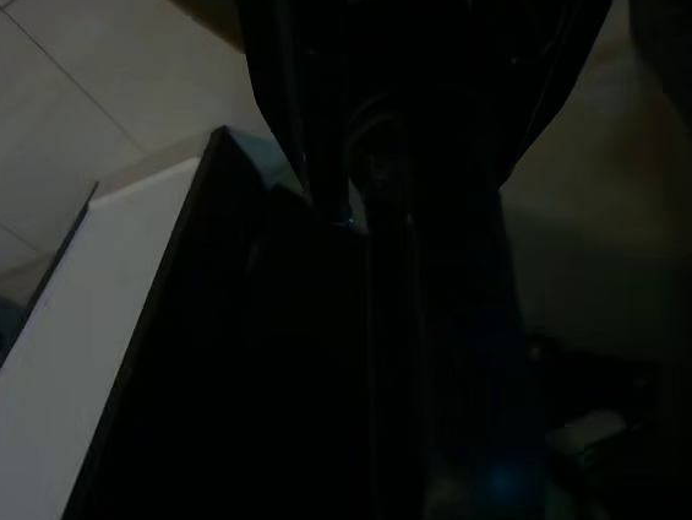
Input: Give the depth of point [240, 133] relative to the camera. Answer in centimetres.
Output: 99.1 centimetres
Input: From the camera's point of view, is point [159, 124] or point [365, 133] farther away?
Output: Point [159, 124]
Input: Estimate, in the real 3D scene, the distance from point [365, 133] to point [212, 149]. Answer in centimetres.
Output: 91.9 centimetres
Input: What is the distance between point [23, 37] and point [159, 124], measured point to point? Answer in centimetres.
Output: 25.1 centimetres
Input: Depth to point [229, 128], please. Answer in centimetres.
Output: 98.0 centimetres
